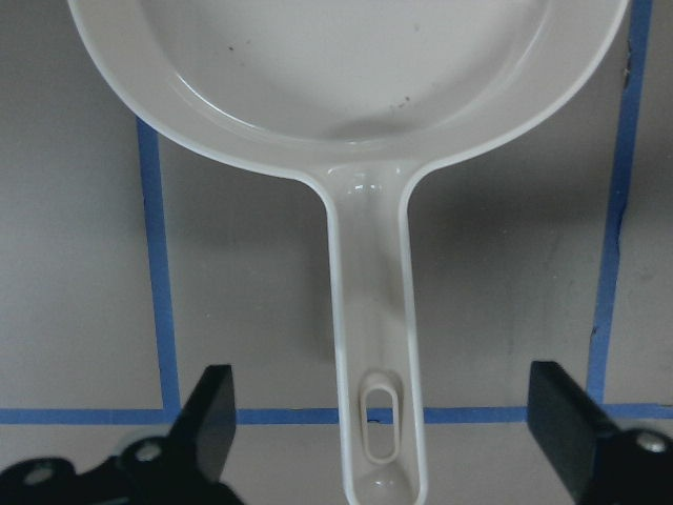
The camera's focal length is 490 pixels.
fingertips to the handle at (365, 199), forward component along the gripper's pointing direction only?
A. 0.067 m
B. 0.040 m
B. 0.040 m

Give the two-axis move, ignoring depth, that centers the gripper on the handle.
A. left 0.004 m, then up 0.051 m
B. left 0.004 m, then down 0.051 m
A. left 0.004 m, then up 0.051 m

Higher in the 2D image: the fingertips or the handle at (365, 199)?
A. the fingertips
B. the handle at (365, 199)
B. the handle at (365, 199)

